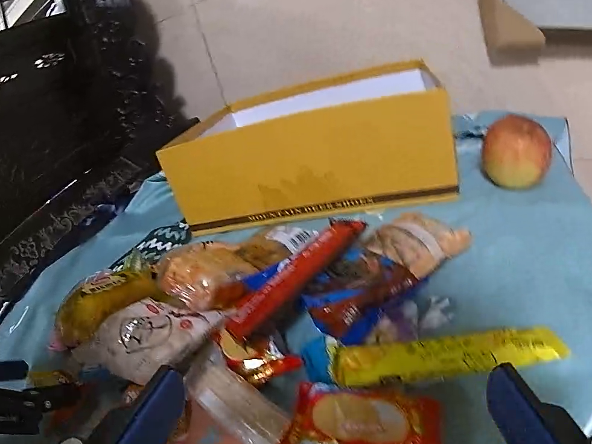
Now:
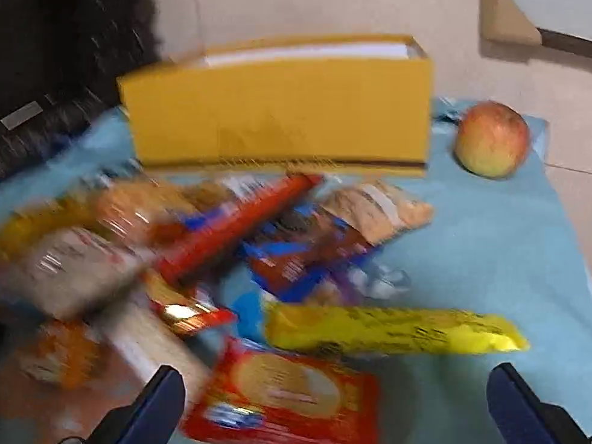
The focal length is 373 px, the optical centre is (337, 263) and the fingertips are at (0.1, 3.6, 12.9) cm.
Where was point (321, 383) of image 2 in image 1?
[388, 413]
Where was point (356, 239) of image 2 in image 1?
[404, 276]
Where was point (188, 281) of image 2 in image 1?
[256, 336]
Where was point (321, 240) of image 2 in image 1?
[373, 282]
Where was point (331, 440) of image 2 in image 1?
out of view
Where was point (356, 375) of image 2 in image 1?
[419, 401]
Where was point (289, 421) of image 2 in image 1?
out of view
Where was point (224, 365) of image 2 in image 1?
[300, 408]
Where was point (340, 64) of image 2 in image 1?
[362, 106]
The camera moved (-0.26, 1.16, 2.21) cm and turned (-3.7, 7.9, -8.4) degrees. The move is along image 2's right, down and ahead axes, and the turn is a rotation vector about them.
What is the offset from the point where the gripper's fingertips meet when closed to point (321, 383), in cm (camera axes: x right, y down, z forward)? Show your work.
Same point in image 1: (388, 413)
Lens distortion: small
With the camera's turn undone = (388, 413) rotated by (3.7, -7.9, 8.4) degrees = (316, 387)
Disparity in x = 316 - 321 = -5 px, too small to triangulate
Estimated depth ~ 15.6 cm
Right of the camera ~ -0.7 cm
Down from the camera ~ 5.2 cm
Offset = (right, down, depth) - fingertips = (-0.7, 5.2, 15.6) - (0.1, 3.6, 12.9) = (-0.8, 1.6, 2.7) cm
If I closed now, would that point be between the fingertips? no
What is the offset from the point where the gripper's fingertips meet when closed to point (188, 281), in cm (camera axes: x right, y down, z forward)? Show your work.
Same point in image 1: (256, 336)
Lens distortion: too large to triangulate
Estimated depth ~ 20.5 cm
Right of the camera ~ -8.7 cm
Down from the camera ~ 1.0 cm
Offset = (right, down, depth) - fingertips = (-8.7, 1.0, 20.5) - (0.1, 3.6, 12.9) = (-8.8, -2.6, 7.6) cm
If I closed now, would that point be between the fingertips? no
